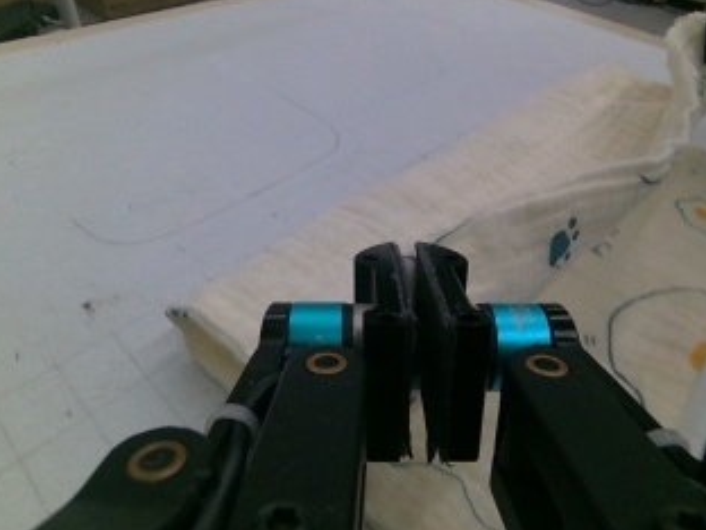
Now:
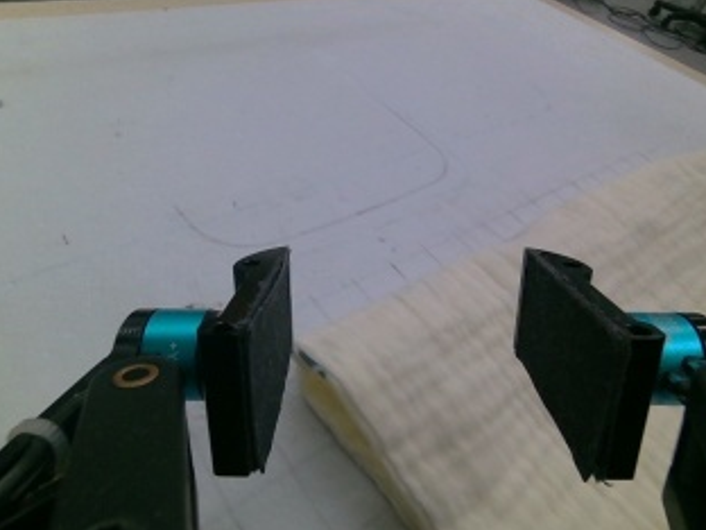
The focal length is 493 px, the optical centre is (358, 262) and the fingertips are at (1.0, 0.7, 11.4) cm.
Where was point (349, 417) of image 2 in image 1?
[214, 341]
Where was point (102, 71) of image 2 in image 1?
out of view
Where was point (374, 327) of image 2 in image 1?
[247, 275]
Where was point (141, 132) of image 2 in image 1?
[36, 158]
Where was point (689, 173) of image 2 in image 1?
[557, 99]
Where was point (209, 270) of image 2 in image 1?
[105, 269]
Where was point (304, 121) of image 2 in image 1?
[198, 122]
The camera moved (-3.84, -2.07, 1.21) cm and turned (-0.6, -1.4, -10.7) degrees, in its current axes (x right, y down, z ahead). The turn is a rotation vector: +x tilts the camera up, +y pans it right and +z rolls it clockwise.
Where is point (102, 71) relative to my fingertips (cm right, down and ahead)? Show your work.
In image 1: out of view, so can't triangulate
Estimated depth ≈ 26.6 cm
Right of the camera = (x - centre x) × depth / focal length = (102 - 358) × 26.6 / 493 = -13.8 cm
Down from the camera = (y - centre y) × depth / focal length = (71 - 262) × 26.6 / 493 = -10.3 cm
Offset = (right, down, depth) - fingertips = (-13.8, -10.3, 26.6) - (1.0, 0.7, 11.4) = (-14.8, -11.0, 15.2) cm
Between the fingers? no
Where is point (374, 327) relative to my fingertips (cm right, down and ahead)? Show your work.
In image 1: (247, 275)
Lens distortion: small
With the camera's turn undone = (247, 275) rotated by (0.6, 1.4, 10.7) degrees = (260, 250)
Shift in x = 260 - 374 = -114 px
Pixels from centre = 260 - 358 = -98 px
Depth = (focal length × move right - pixels from centre × move ahead) / shift = (493 × (-3.84) - (-98) × 1.21) / (-114) = (-1893.12 - (-118.58)) / (-114) = -1774.54 / (-114) = 15.6 cm
Right of the camera = (x - centre x) × depth / focal length = (374 - 358) × 15.6 / 493 = 0.5 cm
Down from the camera = (y - centre y) × depth / focal length = (327 - 262) × 15.6 / 493 = 2.1 cm
Offset = (right, down, depth) - fingertips = (0.5, 2.1, 15.6) - (1.0, 0.7, 11.4) = (-0.5, 1.4, 4.2) cm
Between the fingers? no
